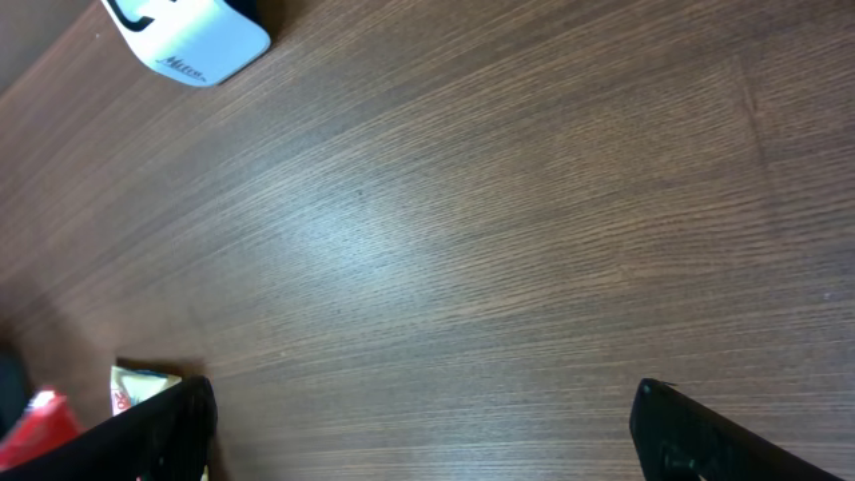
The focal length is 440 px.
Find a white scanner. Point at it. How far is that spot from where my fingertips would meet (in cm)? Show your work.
Where the fingertips would meet: pixel (422, 398), depth ≈ 9.5 cm
White scanner: pixel (197, 39), depth ≈ 29.7 cm
Ahead = object depth − fingertip depth = 29.7 − 9.5 = 20.2 cm
Right of the fingertips ≈ -15.6 cm
Down from the fingertips ≈ -17.3 cm
Total distance = √(ahead² + right² + down²) = √(20.2² + (-15.6)² + (-17.3)²) = 30.8 cm
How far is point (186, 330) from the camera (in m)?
0.41
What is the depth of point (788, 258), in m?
0.21
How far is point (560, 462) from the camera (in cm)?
27.1
